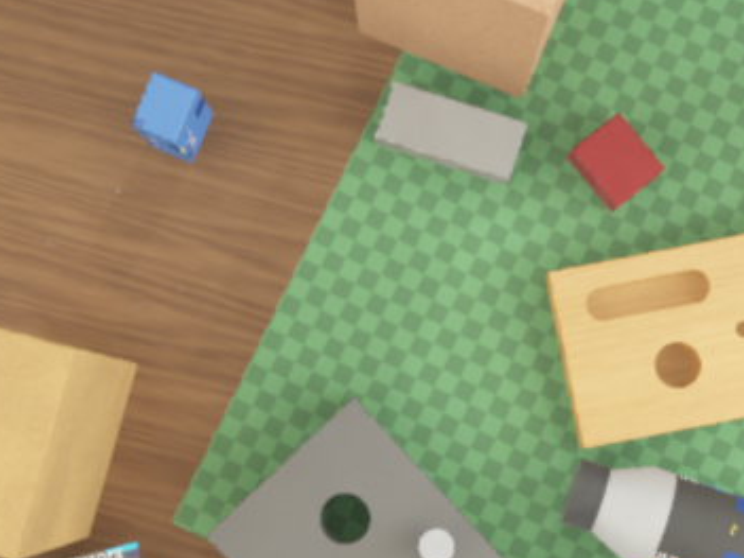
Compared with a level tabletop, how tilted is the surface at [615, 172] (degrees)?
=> 0
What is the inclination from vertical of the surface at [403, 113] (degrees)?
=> 90
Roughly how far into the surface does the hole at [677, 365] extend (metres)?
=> 0.02
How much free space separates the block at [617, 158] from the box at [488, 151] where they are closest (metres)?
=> 0.02
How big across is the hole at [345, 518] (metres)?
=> 0.02
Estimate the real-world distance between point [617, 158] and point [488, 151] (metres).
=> 0.06
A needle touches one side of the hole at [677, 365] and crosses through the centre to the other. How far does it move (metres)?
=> 0.02
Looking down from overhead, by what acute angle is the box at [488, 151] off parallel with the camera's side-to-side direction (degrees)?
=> 18
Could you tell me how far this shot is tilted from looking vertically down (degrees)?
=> 5
